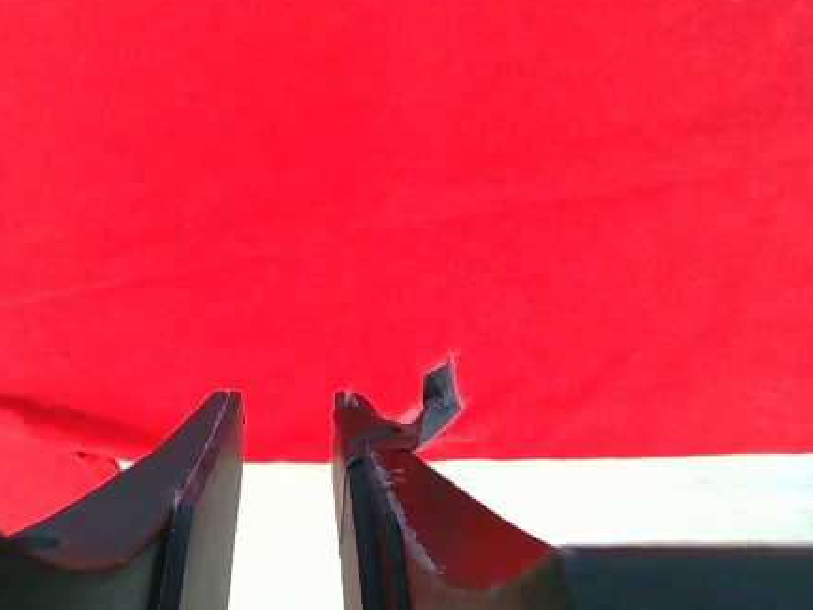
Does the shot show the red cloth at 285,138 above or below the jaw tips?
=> above
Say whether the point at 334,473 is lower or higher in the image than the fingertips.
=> lower
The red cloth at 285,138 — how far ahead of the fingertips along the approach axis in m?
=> 0.173 m
